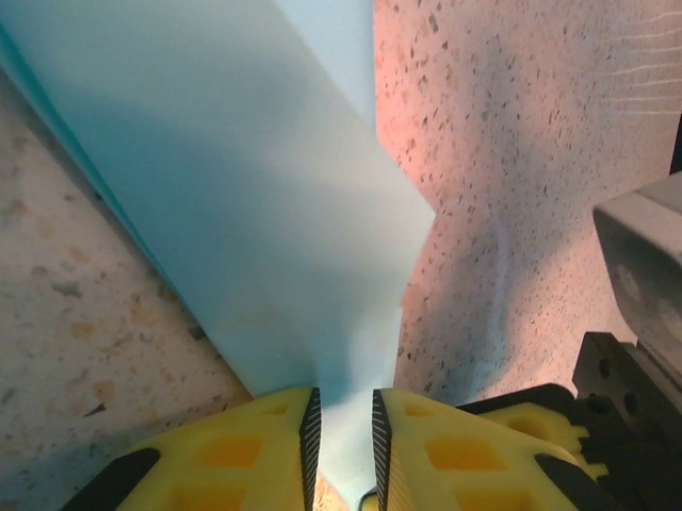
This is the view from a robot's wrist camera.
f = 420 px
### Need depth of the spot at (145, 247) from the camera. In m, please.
0.064 m

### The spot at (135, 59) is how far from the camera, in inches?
2.0 in

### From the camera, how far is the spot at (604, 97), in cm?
23.5 cm

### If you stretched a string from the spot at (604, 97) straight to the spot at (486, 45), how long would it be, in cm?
14.8 cm

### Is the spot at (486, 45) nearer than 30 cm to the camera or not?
yes

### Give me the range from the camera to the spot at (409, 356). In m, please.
0.132 m

